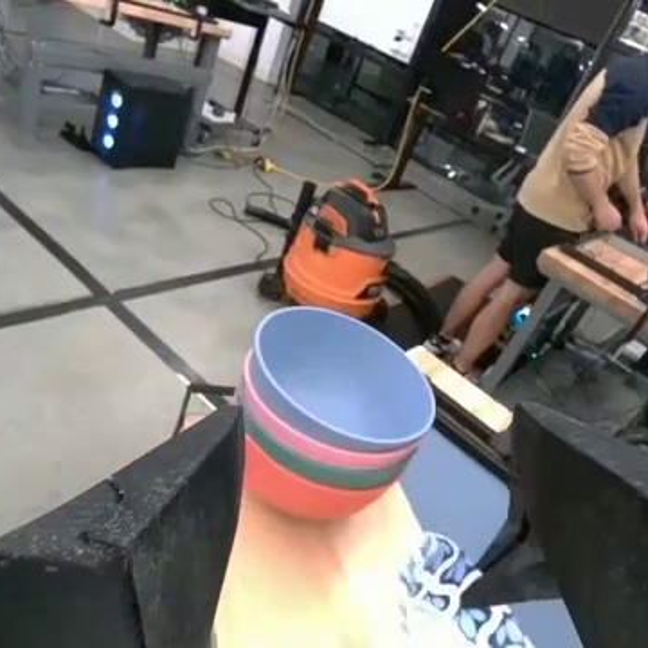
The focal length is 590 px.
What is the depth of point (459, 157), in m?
4.684
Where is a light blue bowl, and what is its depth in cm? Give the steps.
Location: (339, 380)
Opposite edges: (256, 336), (428, 430)
Size in pixels = sqrt((428 - 256)**2 + (430 - 336)**2) = 196 px
True size ~ 14.4 cm
Depth = focal length * true size / size in pixels = 590 * 14.4 / 196 = 43.3 cm
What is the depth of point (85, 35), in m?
3.081
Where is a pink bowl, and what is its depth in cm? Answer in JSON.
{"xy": [317, 450], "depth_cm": 38.6}
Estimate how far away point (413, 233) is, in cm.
381.9
